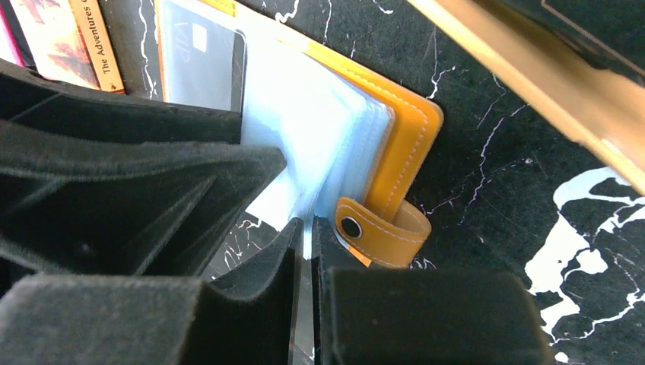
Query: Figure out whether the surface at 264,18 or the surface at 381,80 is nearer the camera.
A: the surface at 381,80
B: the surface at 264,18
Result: A
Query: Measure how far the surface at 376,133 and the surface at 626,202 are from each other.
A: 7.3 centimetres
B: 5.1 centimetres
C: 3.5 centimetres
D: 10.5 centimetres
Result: A
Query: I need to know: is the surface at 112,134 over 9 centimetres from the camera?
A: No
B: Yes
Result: B
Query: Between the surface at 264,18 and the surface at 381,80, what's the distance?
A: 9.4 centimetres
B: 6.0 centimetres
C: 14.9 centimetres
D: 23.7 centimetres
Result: B
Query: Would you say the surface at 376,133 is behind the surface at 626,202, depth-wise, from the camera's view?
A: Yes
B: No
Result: A
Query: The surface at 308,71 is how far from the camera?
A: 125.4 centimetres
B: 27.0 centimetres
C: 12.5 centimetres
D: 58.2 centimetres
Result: C
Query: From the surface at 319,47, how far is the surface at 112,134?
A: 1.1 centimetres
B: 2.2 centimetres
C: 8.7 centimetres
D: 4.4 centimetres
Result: C
